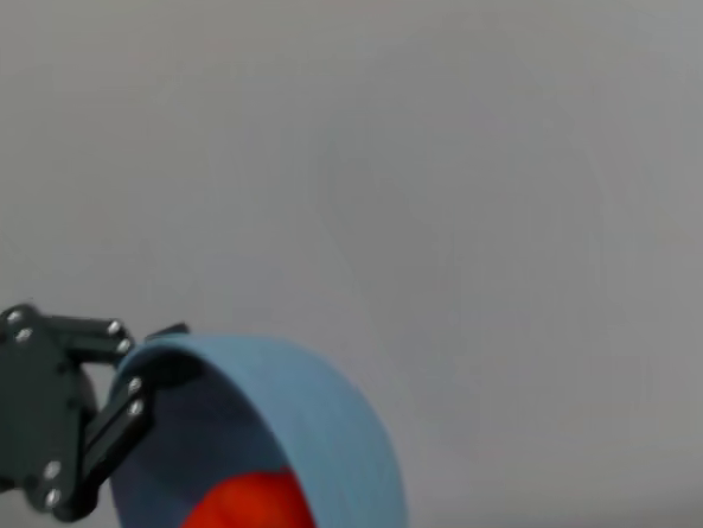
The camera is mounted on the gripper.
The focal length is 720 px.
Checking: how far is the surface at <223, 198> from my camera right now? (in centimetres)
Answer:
about 55.7 cm
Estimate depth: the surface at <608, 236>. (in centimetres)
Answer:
about 44.0 cm
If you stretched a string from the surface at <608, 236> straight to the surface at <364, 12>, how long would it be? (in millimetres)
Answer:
about 206 mm
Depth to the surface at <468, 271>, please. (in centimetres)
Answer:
about 48.9 cm
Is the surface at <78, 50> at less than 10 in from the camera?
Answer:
nope
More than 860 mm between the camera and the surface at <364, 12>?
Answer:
nope
